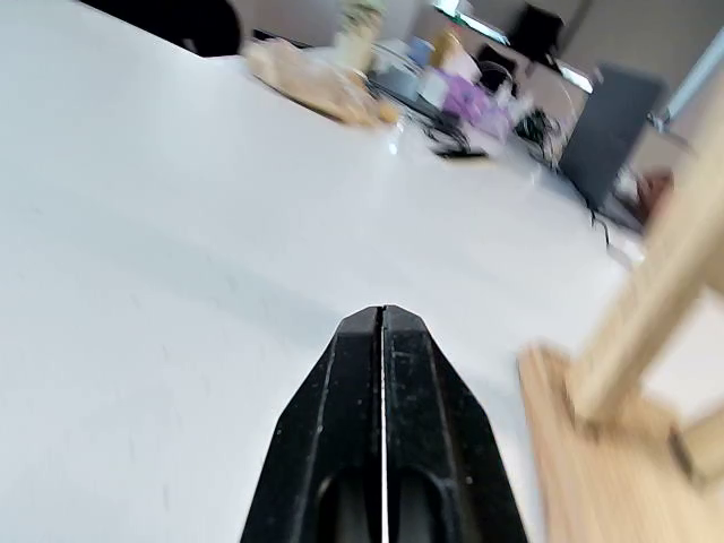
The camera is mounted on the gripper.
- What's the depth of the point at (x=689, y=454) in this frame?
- 22.3 centimetres
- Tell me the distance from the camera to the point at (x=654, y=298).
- 18.4 centimetres
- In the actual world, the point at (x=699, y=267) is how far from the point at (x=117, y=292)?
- 29.5 centimetres
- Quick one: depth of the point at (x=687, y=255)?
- 17.1 centimetres
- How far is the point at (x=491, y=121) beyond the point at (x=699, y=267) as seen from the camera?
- 71.7 centimetres
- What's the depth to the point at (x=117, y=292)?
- 17.7 centimetres
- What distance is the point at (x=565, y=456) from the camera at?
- 19.2 centimetres
